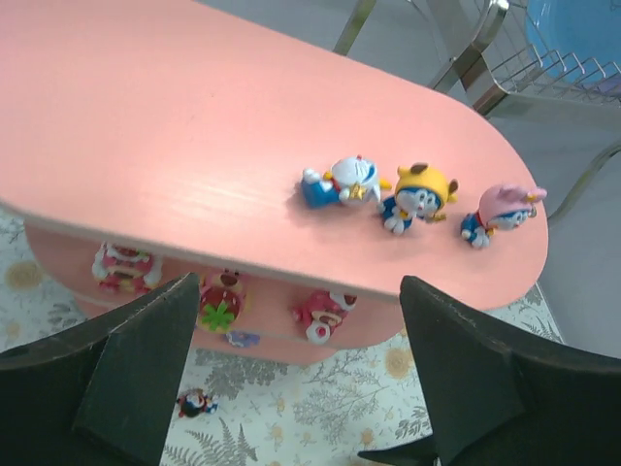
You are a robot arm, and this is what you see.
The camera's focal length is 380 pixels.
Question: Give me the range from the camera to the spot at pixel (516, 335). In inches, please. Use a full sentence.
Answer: The distance between the lens and the spot at pixel (516, 335) is 3.4 inches.

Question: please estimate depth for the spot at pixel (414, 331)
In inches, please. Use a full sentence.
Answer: From the viewpoint of this photo, the spot at pixel (414, 331) is 5.2 inches away.

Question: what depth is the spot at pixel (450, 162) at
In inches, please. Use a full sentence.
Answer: The distance between the lens and the spot at pixel (450, 162) is 10.9 inches.

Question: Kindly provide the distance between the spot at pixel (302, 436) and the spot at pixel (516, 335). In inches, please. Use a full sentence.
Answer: The straight-line distance between the spot at pixel (302, 436) and the spot at pixel (516, 335) is 19.3 inches.

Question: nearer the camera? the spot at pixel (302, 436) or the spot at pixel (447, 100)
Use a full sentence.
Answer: When the spot at pixel (302, 436) and the spot at pixel (447, 100) are compared by distance to the camera, the closer is the spot at pixel (447, 100).

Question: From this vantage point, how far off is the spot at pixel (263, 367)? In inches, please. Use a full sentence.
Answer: From the lens, the spot at pixel (263, 367) is about 20.7 inches away.

